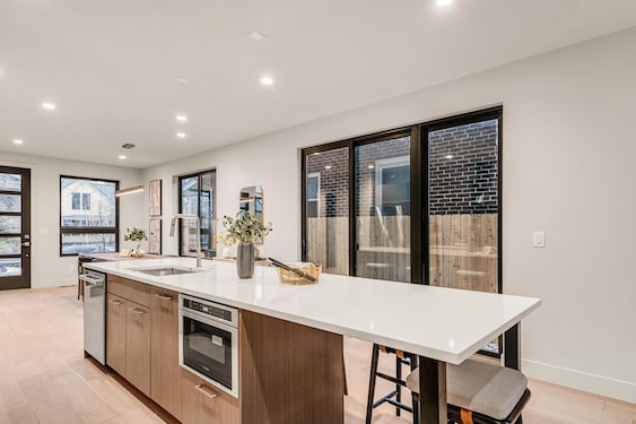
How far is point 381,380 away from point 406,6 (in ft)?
8.67

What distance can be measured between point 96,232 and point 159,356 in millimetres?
6805

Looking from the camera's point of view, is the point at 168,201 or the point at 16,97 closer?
the point at 16,97

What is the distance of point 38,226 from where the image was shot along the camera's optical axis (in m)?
6.89

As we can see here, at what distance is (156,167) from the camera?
26.1 ft

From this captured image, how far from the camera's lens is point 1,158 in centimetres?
647

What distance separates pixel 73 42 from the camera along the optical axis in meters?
2.64

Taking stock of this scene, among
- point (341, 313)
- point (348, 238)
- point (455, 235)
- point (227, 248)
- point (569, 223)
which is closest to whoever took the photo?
point (341, 313)

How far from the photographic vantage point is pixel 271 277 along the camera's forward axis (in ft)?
7.80

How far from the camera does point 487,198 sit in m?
3.28

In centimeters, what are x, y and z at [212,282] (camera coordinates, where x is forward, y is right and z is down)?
(213, -63, 42)

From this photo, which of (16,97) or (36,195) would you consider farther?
(36,195)

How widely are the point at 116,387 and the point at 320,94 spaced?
10.4ft

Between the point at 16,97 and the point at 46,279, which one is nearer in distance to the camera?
the point at 16,97

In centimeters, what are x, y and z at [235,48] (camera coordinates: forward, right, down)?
(278, -63, -125)

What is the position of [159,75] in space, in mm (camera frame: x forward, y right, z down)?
(3253, -1427, -1230)

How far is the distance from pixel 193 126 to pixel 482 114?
3.60 m

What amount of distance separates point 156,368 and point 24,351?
219cm

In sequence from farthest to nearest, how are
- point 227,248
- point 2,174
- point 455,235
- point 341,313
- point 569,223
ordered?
1. point 2,174
2. point 227,248
3. point 455,235
4. point 569,223
5. point 341,313

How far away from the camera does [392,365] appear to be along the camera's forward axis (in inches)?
122

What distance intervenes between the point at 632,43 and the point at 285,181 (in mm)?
3684

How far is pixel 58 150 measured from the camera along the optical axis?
6474 millimetres

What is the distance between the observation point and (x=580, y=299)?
106 inches
